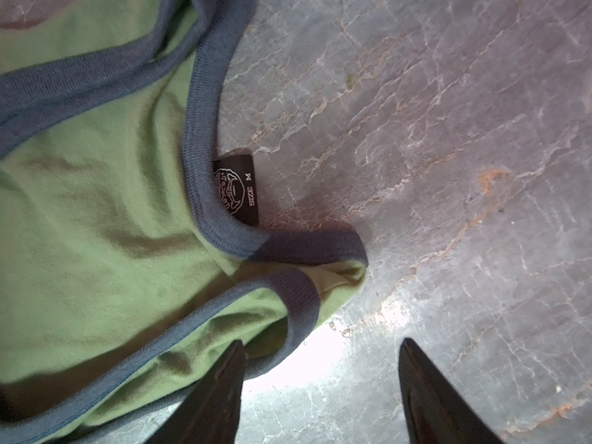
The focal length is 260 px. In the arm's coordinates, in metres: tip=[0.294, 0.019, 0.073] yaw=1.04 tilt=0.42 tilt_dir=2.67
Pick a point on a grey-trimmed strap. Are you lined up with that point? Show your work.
Grey-trimmed strap: at (301, 284)
Spot straight below the gripper: (317, 311)
Gap right in the image ≈ -0.008 m
Gap up in the image ≈ 0.013 m
Image right, in the arm's axes = (cos(yaw), sin(yaw)) = (cos(1.04), sin(1.04)) = (0.506, 0.862)
Image up, in the arm's axes = (-sin(yaw), cos(yaw)) = (-0.862, 0.506)
Move = gap right × image right + gap up × image up = -0.008 × (0.506, 0.862) + 0.013 × (-0.862, 0.506) = (-0.015, 0.000) m
New position = tip + move = (0.294, 0.019) + (-0.015, 0.000) = (0.279, 0.019) m
Length of the move = √((-0.015)² + 0.000²) = 0.015 m
Lined up (within 0.02 m)? 0.015 < 0.02, so yes
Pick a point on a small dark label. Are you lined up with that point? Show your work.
Small dark label: at (236, 187)
Spot straight below the gripper: (317, 311)
Gap right in the image ≈ -0.049 m
Gap up in the image ≈ 0.060 m
Image right, in the arm's axes = (cos(yaw), sin(yaw)) = (cos(1.04), sin(1.04)) = (0.506, 0.862)
Image up, in the arm's axes = (-sin(yaw), cos(yaw)) = (-0.862, 0.506)
Move = gap right × image right + gap up × image up = -0.049 × (0.506, 0.862) + 0.060 × (-0.862, 0.506) = (-0.077, -0.012) m
New position = tip + move = (0.294, 0.019) + (-0.077, -0.012) = (0.217, 0.007) m
Length of the move = √((-0.077)² + (-0.012)²) = 0.078 m
Lined up (within 0.02 m)? 0.078 ≥ 0.02, so no
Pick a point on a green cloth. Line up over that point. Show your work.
Green cloth: at (103, 265)
Spot straight below the gripper: (317, 311)
Gap right in the image ≈ -0.128 m
Gap up in the image ≈ 0.017 m
Image right, in the arm's axes = (cos(yaw), sin(yaw)) = (cos(1.04), sin(1.04)) = (0.506, 0.862)
Image up, in the arm's axes = (-sin(yaw), cos(yaw)) = (-0.862, 0.506)
Move = gap right × image right + gap up × image up = -0.128 × (0.506, 0.862) + 0.017 × (-0.862, 0.506) = (-0.079, -0.102) m
New position = tip + move = (0.294, 0.019) + (-0.079, -0.102) = (0.215, -0.083) m
Length of the move = √((-0.079)² + (-0.102)²) = 0.129 m
Lined up before moving (within 0.02 m)? 0.129 ≥ 0.02, so no
